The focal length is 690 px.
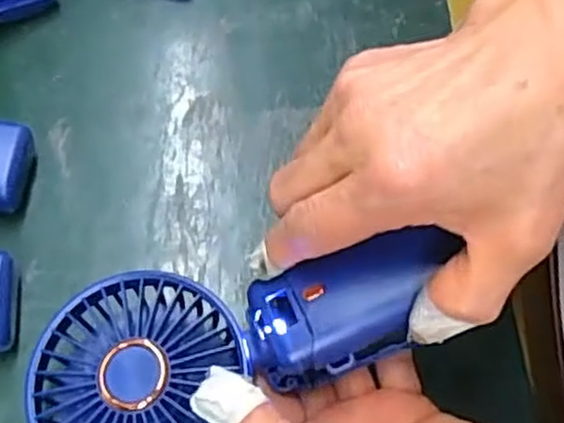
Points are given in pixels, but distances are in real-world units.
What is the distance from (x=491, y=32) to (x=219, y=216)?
16.2 cm

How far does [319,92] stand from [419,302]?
16.9 cm

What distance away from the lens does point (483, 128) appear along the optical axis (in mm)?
211

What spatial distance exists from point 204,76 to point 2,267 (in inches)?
5.90

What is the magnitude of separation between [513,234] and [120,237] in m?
0.187

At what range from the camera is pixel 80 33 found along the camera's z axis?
0.379m

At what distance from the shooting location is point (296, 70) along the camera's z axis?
1.254ft

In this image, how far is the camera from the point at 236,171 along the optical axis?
35.2 cm

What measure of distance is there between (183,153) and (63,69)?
3.41 inches

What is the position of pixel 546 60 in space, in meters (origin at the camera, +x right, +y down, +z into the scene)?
(0.080, -0.046, 0.214)

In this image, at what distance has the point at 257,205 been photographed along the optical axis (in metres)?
0.346

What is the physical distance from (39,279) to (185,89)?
0.417 ft

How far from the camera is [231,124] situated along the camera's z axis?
1.192 feet

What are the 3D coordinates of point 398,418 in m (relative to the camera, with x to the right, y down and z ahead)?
(0.044, 0.079, 0.272)

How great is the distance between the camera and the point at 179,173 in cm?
34.9

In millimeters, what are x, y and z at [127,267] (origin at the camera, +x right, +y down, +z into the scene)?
(-74, 26, 323)

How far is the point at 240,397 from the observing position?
0.232 m

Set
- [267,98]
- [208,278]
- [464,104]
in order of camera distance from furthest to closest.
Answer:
[267,98] → [208,278] → [464,104]

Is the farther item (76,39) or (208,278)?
(76,39)

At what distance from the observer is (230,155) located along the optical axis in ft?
1.162

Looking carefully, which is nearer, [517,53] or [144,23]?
[517,53]

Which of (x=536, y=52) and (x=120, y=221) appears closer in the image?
(x=536, y=52)

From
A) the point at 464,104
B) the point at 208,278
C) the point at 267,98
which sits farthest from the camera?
the point at 267,98
